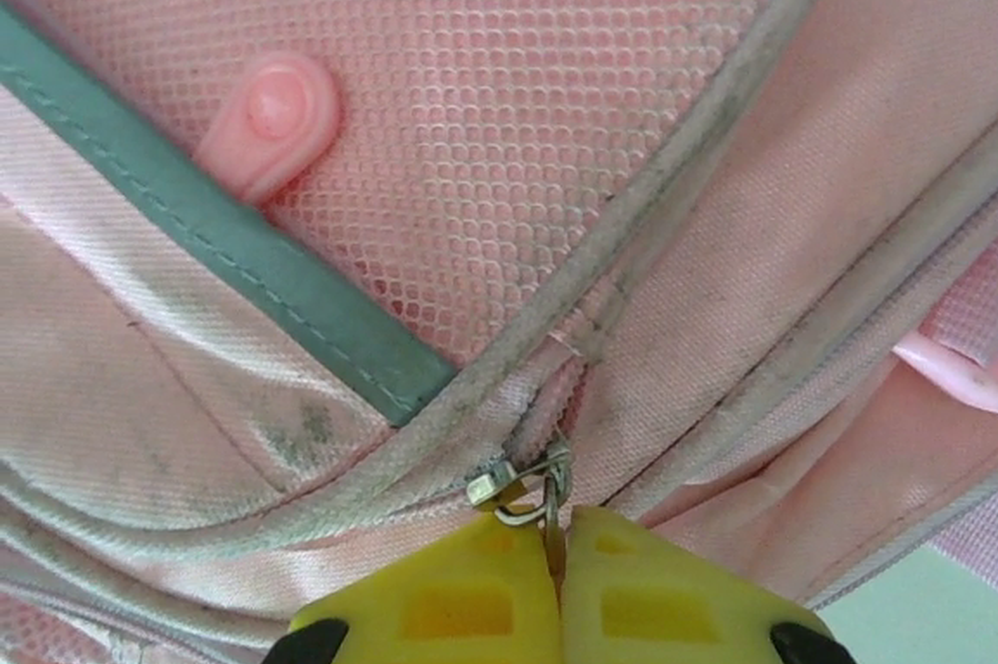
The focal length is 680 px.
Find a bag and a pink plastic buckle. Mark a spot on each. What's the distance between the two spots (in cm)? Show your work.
Bag: at (654, 189), depth ~ 7.7 cm
Pink plastic buckle: at (274, 125), depth ~ 8.2 cm
Offset across the image ~ 4.6 cm
Depth offset = 8.2 - 7.7 = 0.5 cm
Total distance = sqrt(offset across the image**2 + depth offset**2) = sqrt(4.6**2 + 0.5**2) = 4.6 cm
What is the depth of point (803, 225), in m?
0.088
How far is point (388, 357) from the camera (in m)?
0.079
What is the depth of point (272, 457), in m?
0.086
